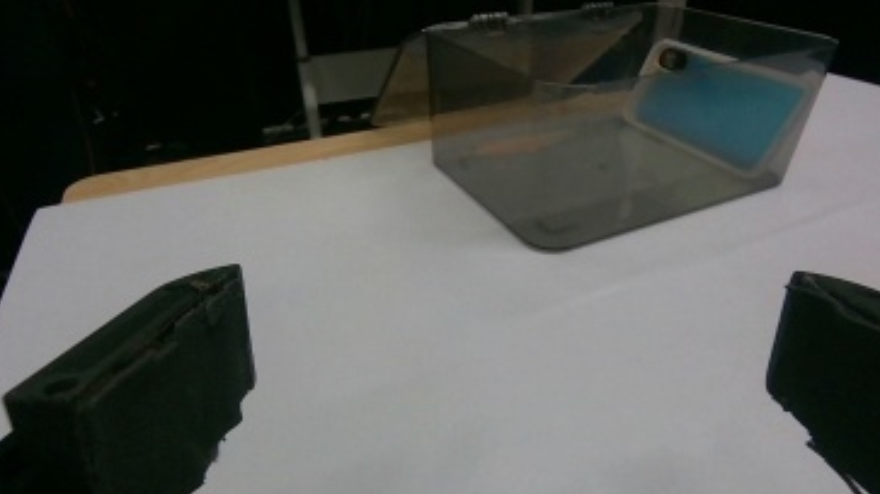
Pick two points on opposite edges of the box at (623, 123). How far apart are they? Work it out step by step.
Real size ~ 26.0 cm
Edge pixels: (432, 140), (811, 107)
Size in the image = sqrt((811 - 432)**2 + (140 - 107)**2) = 380 px
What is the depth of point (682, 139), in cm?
31.0
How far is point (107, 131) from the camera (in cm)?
158.6
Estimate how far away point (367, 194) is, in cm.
37.7
